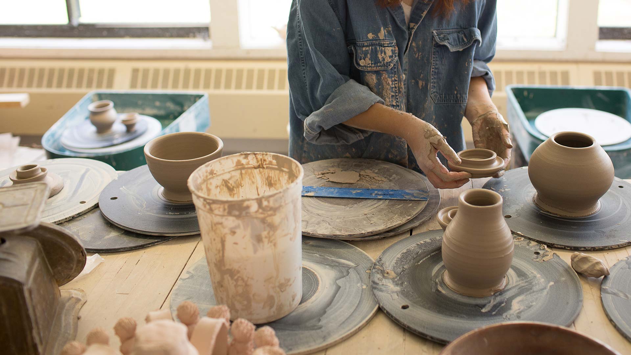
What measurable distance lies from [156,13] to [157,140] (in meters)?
2.98

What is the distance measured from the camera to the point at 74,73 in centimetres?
402

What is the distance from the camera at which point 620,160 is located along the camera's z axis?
241cm

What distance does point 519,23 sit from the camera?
389 centimetres

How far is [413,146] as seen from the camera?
1.46 metres

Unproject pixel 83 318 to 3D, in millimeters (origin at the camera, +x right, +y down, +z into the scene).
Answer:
(-473, 286, 1056)

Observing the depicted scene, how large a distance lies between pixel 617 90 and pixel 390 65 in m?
2.05

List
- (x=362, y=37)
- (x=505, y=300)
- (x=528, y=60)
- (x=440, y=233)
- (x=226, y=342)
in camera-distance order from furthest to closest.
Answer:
(x=528, y=60)
(x=362, y=37)
(x=440, y=233)
(x=505, y=300)
(x=226, y=342)

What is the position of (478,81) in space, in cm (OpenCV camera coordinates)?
(59, -35, 186)

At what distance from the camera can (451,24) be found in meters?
1.70

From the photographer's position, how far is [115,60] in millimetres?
4023

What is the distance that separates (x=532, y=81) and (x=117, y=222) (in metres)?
3.22

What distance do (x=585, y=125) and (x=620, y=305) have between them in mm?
1998

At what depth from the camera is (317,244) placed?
1262mm

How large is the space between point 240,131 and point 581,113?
232cm

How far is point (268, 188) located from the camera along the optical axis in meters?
1.11

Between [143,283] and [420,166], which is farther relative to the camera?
[420,166]

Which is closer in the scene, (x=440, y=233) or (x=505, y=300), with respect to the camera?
(x=505, y=300)

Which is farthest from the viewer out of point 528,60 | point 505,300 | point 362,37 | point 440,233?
point 528,60

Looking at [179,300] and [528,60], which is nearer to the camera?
[179,300]

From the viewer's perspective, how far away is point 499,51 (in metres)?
3.70

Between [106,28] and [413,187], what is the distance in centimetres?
346

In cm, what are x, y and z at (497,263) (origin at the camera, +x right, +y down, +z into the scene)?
(36, 17, 101)
